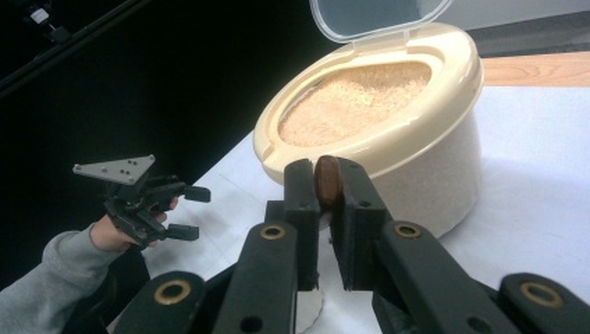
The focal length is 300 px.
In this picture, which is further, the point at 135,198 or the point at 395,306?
the point at 135,198

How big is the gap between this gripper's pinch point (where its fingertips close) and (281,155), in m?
0.134

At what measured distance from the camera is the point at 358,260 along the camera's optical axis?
3.15 inches

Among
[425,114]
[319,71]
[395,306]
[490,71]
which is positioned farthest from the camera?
[490,71]

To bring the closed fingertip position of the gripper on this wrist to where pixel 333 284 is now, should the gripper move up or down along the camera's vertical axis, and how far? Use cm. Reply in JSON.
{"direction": "down", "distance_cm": 11.0}

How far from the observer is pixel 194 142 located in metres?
1.267

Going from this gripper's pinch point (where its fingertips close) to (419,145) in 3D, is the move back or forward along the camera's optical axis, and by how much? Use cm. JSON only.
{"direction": "forward", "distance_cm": 7.8}

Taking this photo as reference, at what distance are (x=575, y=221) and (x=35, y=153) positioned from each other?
4.255ft

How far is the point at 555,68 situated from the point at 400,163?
1.159 feet

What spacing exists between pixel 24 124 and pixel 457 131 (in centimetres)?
121.3

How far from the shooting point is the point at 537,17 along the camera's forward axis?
1.531 metres

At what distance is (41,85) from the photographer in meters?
0.942

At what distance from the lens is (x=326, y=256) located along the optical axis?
335 millimetres

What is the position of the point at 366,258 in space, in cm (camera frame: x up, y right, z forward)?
(-2.4, 1.9, 8.0)

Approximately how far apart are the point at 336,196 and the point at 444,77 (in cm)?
15.9

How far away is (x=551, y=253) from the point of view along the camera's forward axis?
22.7 cm

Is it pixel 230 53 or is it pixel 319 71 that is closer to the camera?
pixel 319 71

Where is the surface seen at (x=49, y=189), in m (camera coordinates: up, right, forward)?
(-0.076, -0.833, 1.021)

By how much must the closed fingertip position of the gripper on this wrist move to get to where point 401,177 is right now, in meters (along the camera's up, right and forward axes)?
(0.001, 0.067, 0.100)

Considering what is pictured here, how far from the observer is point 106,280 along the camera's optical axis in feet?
1.621

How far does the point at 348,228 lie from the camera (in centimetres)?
8.0

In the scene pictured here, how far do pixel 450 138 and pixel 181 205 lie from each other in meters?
0.532

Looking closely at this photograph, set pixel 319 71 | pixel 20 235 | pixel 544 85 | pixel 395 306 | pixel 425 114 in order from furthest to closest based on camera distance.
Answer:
pixel 20 235 → pixel 544 85 → pixel 319 71 → pixel 425 114 → pixel 395 306

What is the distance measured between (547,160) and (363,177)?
0.285 meters

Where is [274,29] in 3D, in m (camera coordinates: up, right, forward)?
(0.613, -0.084, 1.342)

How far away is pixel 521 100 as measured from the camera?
0.352 m

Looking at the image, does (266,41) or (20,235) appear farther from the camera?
(266,41)
